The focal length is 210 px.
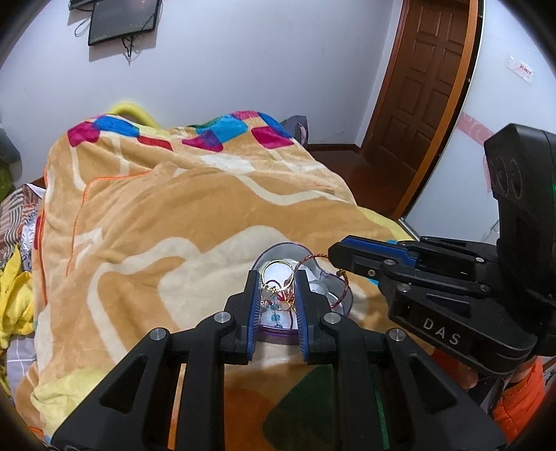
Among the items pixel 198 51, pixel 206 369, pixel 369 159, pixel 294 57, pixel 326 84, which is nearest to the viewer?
pixel 206 369

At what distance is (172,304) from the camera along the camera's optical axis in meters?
0.170

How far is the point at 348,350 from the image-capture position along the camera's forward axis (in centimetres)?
5.9

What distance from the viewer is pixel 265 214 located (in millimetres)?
270

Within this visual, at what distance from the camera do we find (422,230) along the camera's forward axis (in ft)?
3.458

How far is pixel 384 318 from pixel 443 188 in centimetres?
107.2

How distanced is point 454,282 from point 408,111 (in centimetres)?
195.4

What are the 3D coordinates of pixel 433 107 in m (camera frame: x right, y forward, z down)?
(1.232, 1.177, -0.932)

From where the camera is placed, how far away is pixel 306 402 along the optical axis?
0.125 m

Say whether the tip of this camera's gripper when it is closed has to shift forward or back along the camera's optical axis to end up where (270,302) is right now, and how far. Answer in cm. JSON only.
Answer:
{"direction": "forward", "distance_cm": 4.6}

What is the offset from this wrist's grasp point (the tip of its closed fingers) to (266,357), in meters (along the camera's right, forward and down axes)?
(-0.010, 0.021, 0.076)

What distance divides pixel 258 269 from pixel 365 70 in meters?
2.056

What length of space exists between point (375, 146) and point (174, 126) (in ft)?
5.797

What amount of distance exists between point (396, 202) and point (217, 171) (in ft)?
5.331

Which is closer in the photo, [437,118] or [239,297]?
[239,297]

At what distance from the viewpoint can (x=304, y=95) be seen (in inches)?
56.03

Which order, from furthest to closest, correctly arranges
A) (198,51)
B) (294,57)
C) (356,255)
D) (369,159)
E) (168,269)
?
(369,159) > (294,57) > (198,51) > (168,269) > (356,255)

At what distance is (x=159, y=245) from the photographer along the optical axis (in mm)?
208

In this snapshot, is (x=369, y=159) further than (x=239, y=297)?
Yes

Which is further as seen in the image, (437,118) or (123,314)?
(437,118)

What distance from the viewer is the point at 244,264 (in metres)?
0.226

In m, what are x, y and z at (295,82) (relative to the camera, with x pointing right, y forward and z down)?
(0.120, 1.309, -1.031)

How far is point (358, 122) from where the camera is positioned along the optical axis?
1883mm

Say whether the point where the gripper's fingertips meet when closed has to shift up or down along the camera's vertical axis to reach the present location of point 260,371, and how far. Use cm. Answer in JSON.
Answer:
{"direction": "down", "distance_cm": 8.4}

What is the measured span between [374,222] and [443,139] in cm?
92.3

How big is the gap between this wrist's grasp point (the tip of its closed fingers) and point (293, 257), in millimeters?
87

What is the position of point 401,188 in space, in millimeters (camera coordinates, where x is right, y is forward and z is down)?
(1116, 1691, -323)
